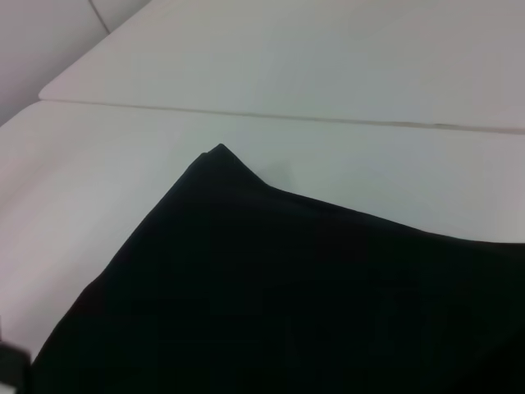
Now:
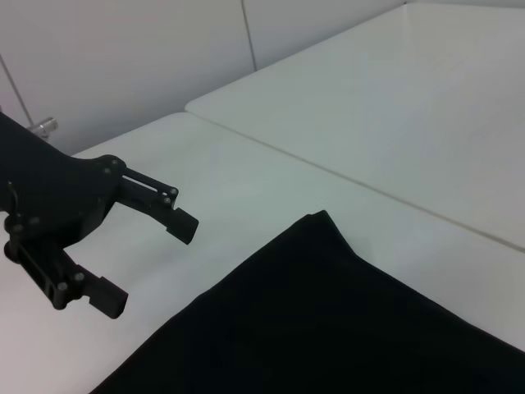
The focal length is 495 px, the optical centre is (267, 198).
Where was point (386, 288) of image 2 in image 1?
[308, 213]
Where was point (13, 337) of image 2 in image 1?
out of view
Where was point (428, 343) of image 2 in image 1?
[369, 257]
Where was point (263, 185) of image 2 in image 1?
[146, 149]
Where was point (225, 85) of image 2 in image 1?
[78, 58]
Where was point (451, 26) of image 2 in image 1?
out of view
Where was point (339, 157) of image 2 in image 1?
[221, 93]
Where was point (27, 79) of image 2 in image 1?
out of view
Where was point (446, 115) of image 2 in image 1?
[320, 15]
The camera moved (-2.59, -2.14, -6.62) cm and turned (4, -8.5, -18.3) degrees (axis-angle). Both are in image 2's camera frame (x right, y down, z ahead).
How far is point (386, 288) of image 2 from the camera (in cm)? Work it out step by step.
Same point in image 1: (308, 213)
Lens distortion: small
Without the rotation = (308, 213) rotated by (-4, 8.5, 18.3) degrees = (370, 272)
Shift in x = 370 - 386 = -16 px
Pixels from centre = 370 - 267 = 103 px
Depth = (focal length * move right - pixels from centre * move ahead) / shift = (495 * (-2.59) - 103 * (-6.62)) / (-16) = (-1282.05 - (-681.86)) / (-16) = -600.19 / (-16) = 37.5 cm
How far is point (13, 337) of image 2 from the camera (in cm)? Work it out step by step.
Same point in image 1: out of view, so can't triangulate
Estimated depth ~ 42.8 cm
